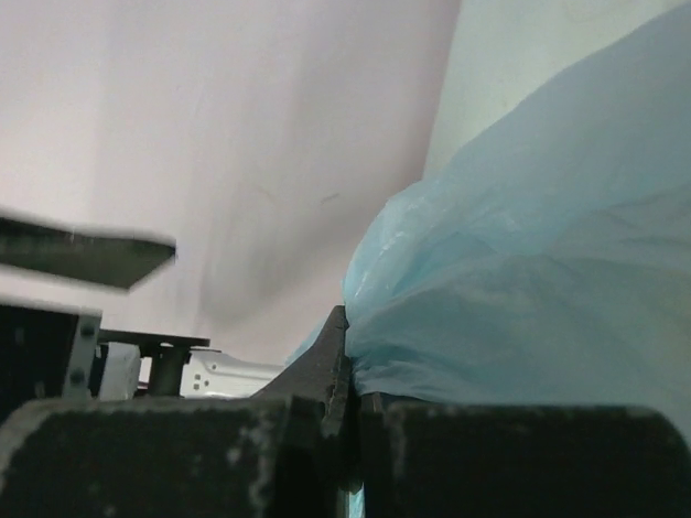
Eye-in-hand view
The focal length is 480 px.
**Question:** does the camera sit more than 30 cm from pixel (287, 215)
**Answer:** Yes

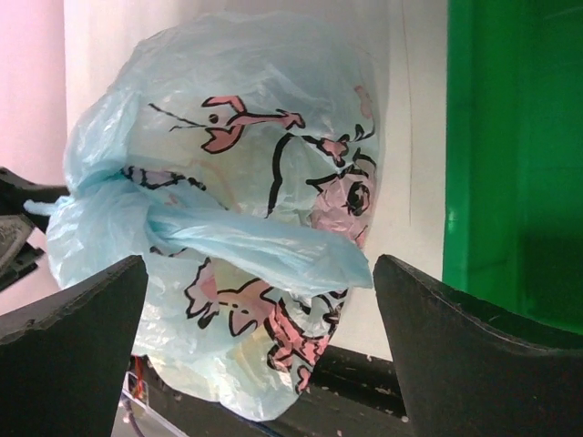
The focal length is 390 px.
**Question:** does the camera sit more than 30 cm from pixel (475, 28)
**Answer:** No

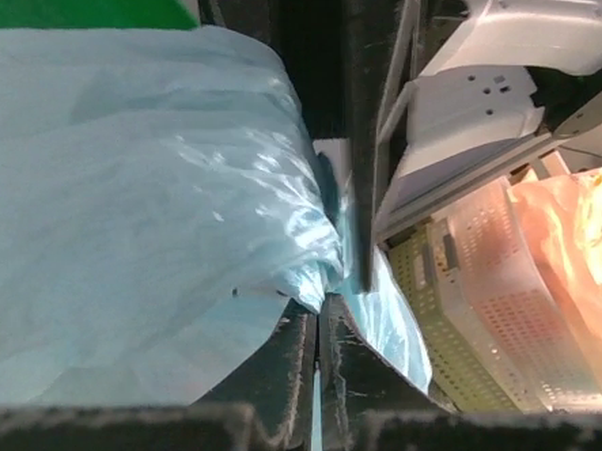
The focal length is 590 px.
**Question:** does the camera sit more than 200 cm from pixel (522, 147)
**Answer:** No

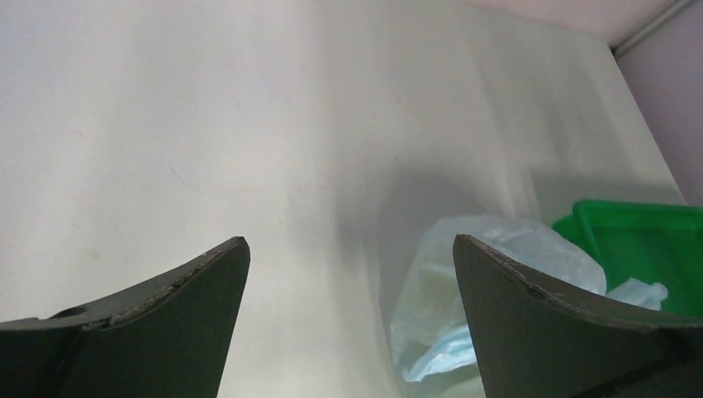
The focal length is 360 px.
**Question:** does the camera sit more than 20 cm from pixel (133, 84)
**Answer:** Yes

